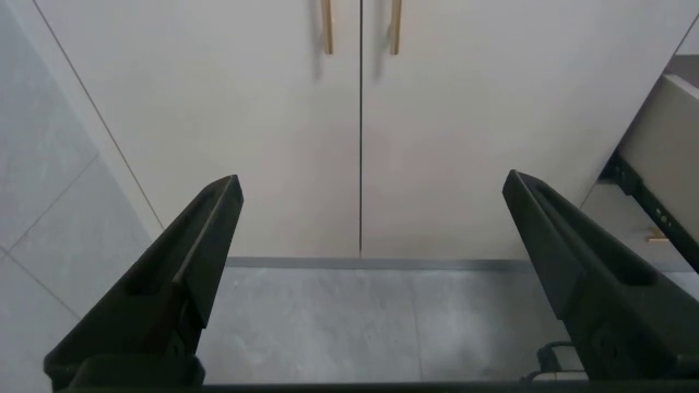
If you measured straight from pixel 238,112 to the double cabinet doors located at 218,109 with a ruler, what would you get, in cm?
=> about 3 centimetres
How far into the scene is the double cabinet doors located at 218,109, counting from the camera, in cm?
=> about 52 centimetres
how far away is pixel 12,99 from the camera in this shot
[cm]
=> about 44 centimetres
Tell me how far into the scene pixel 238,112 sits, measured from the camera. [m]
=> about 0.52 metres
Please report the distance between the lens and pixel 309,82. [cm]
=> about 49 centimetres
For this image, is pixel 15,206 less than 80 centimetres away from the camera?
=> yes
